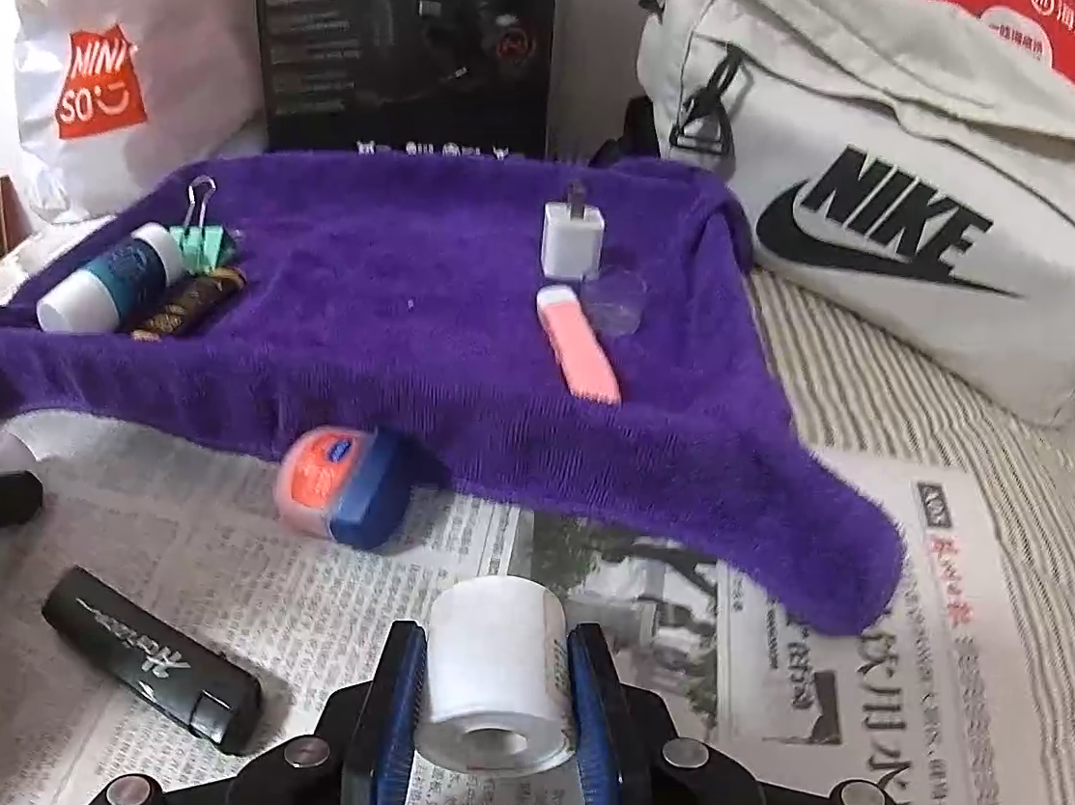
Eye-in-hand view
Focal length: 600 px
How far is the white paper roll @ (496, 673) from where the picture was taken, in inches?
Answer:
approximately 4 in
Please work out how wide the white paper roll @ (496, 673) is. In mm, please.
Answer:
approximately 25 mm
